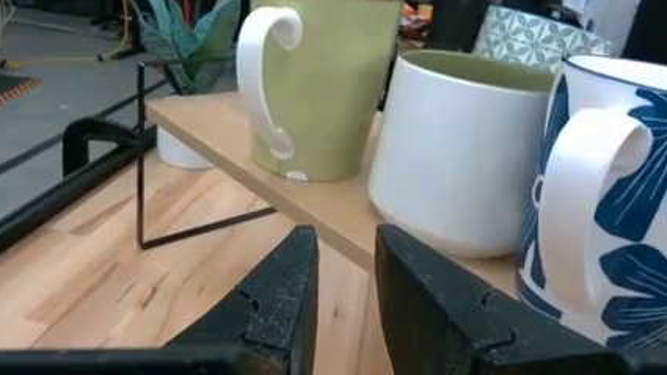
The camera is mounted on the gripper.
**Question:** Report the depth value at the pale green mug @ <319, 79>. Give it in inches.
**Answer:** Its depth is about 11.6 in.

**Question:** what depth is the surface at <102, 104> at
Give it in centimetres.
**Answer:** Roughly 348.2 cm.

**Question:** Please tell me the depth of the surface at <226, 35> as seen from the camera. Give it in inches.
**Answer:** About 25.0 in.

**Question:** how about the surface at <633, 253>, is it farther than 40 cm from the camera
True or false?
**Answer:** False.

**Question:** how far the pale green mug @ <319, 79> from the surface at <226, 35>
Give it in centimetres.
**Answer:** roughly 38.8 cm

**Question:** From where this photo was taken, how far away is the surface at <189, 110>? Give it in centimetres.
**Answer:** I'd estimate 42.0 cm.

